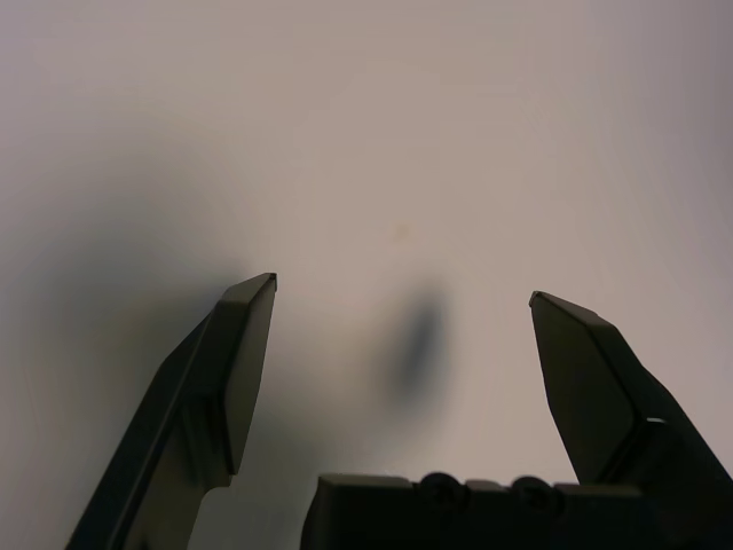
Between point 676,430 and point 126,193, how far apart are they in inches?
6.47

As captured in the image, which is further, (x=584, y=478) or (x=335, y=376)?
(x=335, y=376)

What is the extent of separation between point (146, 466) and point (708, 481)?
85 millimetres

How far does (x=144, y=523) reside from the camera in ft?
0.200

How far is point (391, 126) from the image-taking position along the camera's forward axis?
18.4 cm

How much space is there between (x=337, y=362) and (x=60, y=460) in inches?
3.70

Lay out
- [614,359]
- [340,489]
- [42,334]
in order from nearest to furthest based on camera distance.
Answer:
[340,489] < [614,359] < [42,334]

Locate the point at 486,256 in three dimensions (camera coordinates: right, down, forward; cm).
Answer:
(5.1, -0.9, 19.3)

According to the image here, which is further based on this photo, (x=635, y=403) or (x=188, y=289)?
(x=188, y=289)

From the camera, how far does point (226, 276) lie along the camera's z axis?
0.525 feet

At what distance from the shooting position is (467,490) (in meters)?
0.060

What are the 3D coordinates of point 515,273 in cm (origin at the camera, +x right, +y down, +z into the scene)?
(6.5, -0.2, 19.6)

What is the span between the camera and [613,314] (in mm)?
211

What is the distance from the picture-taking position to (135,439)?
68mm

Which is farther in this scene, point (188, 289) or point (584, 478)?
point (188, 289)

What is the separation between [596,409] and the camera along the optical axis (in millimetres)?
92

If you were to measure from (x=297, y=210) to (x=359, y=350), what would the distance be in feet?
0.190

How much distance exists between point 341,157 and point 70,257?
101mm

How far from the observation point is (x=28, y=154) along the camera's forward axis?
5.73 inches

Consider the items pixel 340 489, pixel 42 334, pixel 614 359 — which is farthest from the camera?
pixel 42 334

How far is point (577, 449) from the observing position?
0.322 ft

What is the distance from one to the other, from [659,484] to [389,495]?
5.2 centimetres

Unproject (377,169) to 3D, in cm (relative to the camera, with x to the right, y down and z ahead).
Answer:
(0.4, -4.3, 18.1)
